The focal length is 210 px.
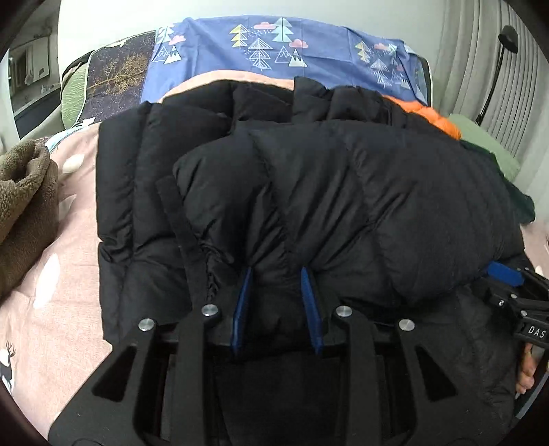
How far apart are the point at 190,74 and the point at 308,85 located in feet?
2.58

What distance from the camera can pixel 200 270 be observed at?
9.7 centimetres

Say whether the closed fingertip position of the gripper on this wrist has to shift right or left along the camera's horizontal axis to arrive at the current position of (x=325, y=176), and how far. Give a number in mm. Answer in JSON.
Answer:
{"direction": "right", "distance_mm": 28}

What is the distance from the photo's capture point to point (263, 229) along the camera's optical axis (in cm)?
10.4

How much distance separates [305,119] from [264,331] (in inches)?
6.16

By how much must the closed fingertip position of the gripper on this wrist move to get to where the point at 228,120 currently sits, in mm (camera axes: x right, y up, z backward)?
(-32, 103, -4)

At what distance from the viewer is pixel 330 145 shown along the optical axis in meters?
0.12

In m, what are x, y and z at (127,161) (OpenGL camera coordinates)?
(-0.089, 0.034, -0.101)

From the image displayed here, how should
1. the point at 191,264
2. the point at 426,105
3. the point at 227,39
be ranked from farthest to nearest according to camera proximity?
the point at 426,105, the point at 227,39, the point at 191,264

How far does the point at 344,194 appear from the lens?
109 millimetres

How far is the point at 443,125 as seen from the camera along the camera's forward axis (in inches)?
10.39

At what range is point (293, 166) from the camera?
0.355 feet

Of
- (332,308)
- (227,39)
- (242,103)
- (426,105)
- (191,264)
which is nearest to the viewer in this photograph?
(332,308)

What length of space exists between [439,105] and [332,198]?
4.692 feet

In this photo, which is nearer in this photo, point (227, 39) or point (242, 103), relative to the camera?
point (242, 103)

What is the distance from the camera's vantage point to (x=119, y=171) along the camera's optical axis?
0.328ft

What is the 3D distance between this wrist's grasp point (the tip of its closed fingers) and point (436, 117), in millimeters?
406

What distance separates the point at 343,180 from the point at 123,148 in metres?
0.14

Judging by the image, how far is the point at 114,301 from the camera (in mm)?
84

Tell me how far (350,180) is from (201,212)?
0.08 metres

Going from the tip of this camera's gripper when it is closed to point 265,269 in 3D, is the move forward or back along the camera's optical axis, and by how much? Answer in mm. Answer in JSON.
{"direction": "back", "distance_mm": 26}

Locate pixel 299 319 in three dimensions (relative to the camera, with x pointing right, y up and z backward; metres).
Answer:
(0.012, -0.050, -0.095)

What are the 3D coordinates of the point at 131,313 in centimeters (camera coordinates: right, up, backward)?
(-7.2, -4.8, -7.9)

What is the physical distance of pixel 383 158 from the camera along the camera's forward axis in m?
0.12

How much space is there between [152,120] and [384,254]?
0.16 metres

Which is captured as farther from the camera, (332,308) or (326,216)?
(326,216)
